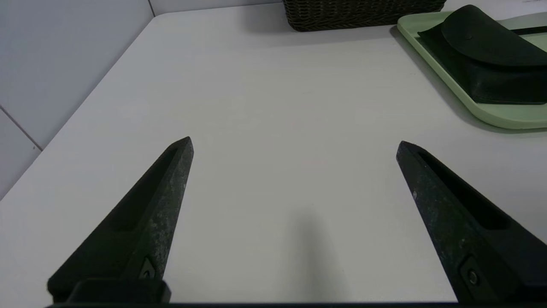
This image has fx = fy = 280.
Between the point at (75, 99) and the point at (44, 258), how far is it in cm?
21.7 centimeters
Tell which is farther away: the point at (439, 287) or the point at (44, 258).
the point at (44, 258)
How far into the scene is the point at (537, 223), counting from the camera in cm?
18.0 centimeters
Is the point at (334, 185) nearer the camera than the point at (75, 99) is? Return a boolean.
true
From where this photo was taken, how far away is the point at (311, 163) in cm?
23.5 centimeters
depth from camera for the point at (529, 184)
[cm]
20.1 centimeters
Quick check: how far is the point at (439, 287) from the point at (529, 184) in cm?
11.7 centimeters
